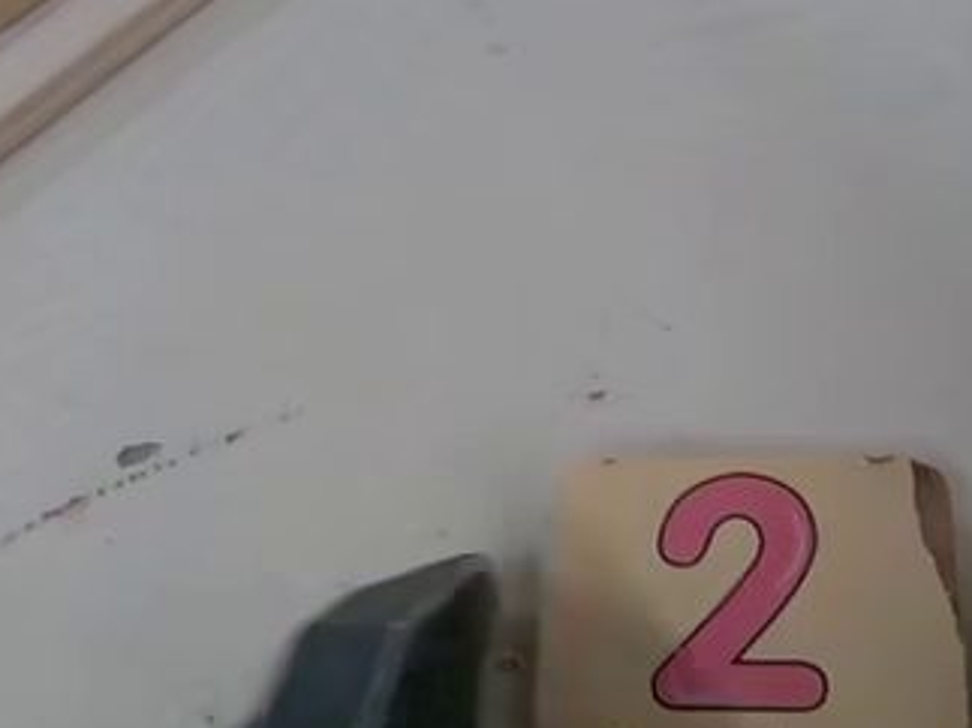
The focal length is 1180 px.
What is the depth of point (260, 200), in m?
0.123
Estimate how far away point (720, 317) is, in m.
0.113
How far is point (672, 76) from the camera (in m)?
0.125
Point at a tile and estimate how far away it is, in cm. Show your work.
Position in the image: (744, 606)
Edge pixels: (545, 614), (954, 608)
Span in the image = sqrt((954 - 545)^2 + (614 - 608)^2) = 409 px
Physical span ≈ 3.4 cm
Depth = focal length * physical span / span in the image = 1180 * 3.4 / 409 = 9.8 cm
